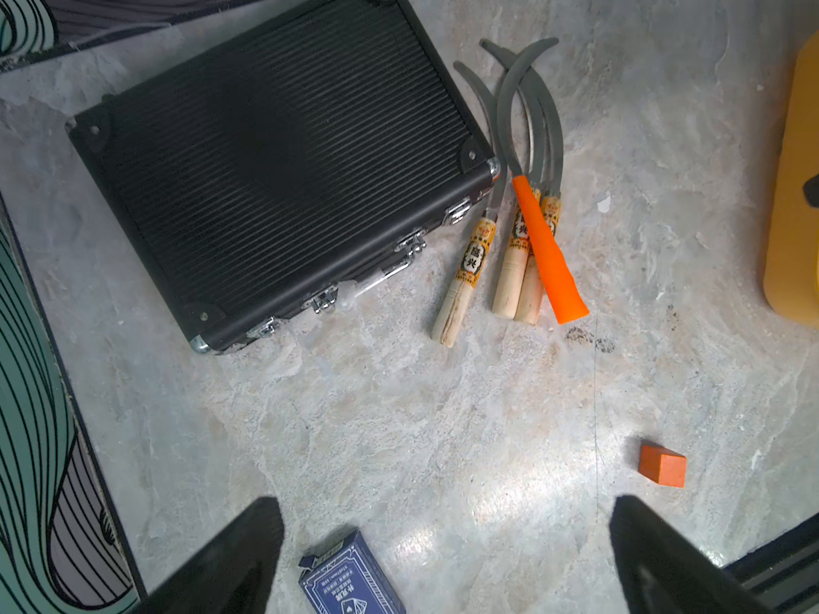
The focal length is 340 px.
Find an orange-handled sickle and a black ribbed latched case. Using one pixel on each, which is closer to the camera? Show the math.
Orange-handled sickle: pixel (569, 308), depth ≈ 31.7 cm
Black ribbed latched case: pixel (303, 148), depth ≈ 28.8 cm
Depths: 28.8 < 31.7
Closer to the camera: black ribbed latched case
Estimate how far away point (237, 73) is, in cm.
28.4
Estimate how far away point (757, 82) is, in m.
0.411
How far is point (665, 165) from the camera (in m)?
0.394
